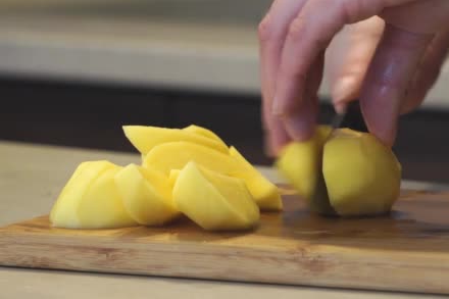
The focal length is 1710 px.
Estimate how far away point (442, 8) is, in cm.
91.7
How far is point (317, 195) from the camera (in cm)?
97.1
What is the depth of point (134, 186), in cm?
89.9
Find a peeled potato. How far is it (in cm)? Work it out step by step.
Location: (342, 172)
Edge pixels: (278, 158), (399, 186)
Size in pixels = sqrt((399 - 278)^2 + (186 - 158)^2) = 124 px
Physical size: about 7.0 cm
Distance from the camera = focal length * physical size / size in pixels = 1710 * 7.0 / 124 = 96.5 cm
